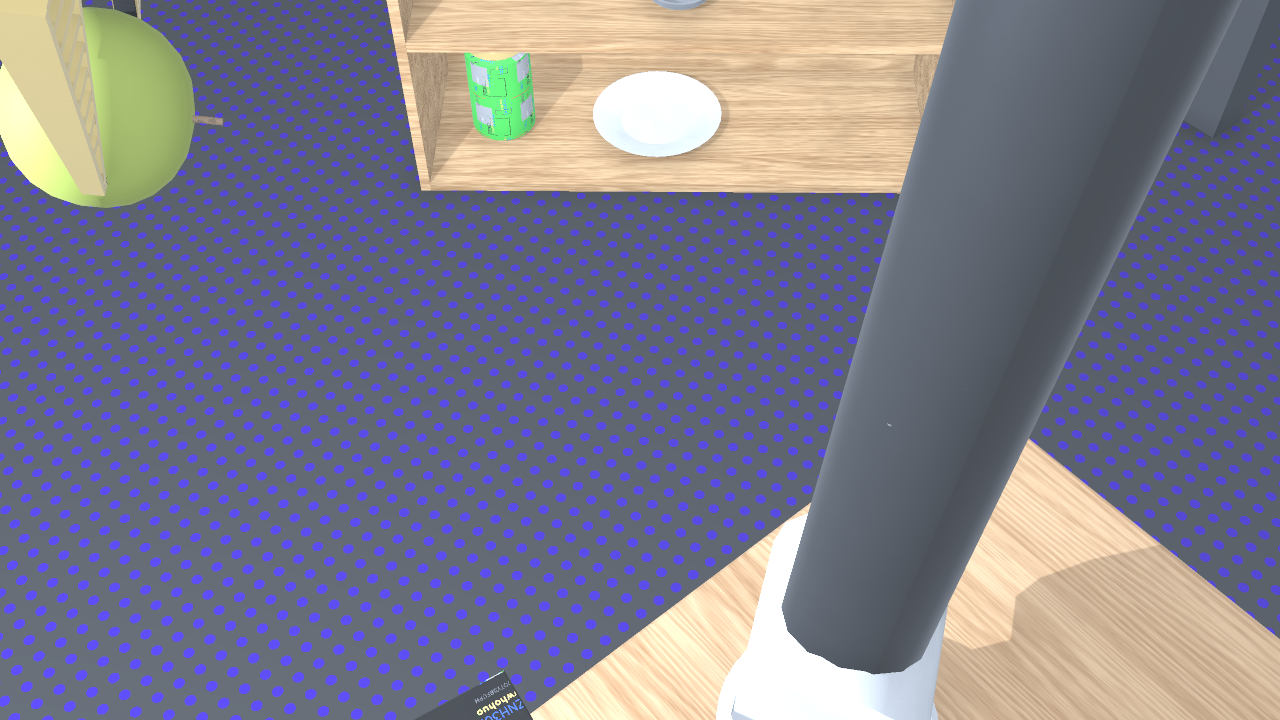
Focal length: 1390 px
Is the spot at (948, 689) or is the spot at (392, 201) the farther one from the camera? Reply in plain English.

Measured from the camera, the farther of the spot at (948, 689) and the spot at (392, 201) is the spot at (392, 201).

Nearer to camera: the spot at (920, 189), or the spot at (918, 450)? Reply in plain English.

Of the spot at (918, 450) and the spot at (920, 189), the one nearer the lens is the spot at (920, 189).

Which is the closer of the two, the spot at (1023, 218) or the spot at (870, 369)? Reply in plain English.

Depth-wise, of the spot at (1023, 218) and the spot at (870, 369), the nearer is the spot at (1023, 218).

